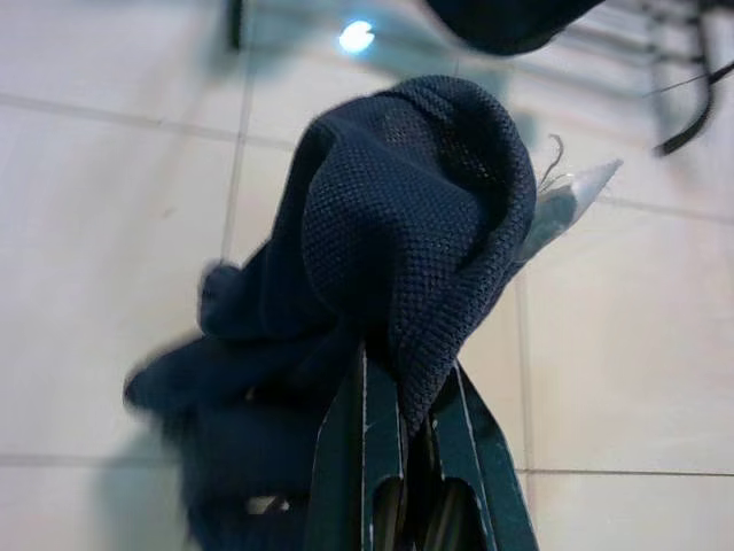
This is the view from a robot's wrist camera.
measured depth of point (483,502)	6 cm.
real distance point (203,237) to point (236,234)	5 cm.
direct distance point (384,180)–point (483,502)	6 cm.
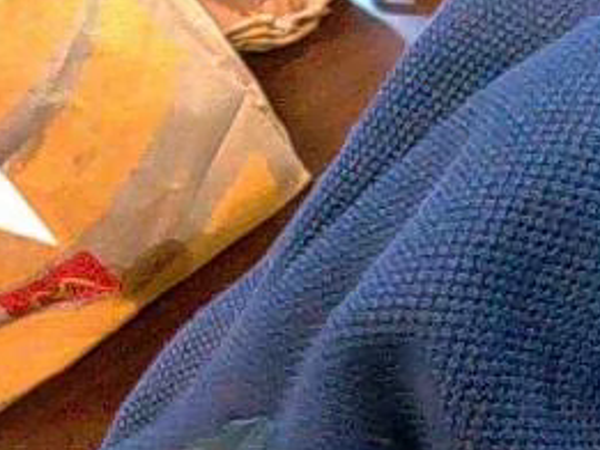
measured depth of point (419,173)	11 cm.
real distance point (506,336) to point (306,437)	2 cm.
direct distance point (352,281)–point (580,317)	3 cm.
